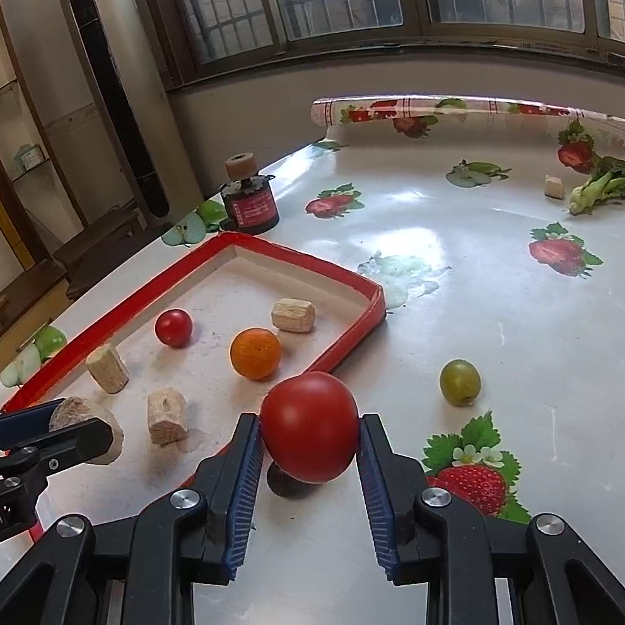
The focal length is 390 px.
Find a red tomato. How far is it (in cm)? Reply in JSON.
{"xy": [308, 413], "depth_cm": 11.4}
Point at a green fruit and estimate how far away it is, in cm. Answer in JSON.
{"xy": [459, 379], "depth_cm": 21.6}
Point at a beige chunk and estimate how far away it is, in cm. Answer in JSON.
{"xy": [164, 404], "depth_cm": 24.1}
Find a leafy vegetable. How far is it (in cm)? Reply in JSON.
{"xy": [613, 180], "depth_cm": 33.4}
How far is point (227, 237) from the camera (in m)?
0.39
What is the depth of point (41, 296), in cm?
147.3
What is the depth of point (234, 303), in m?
0.35
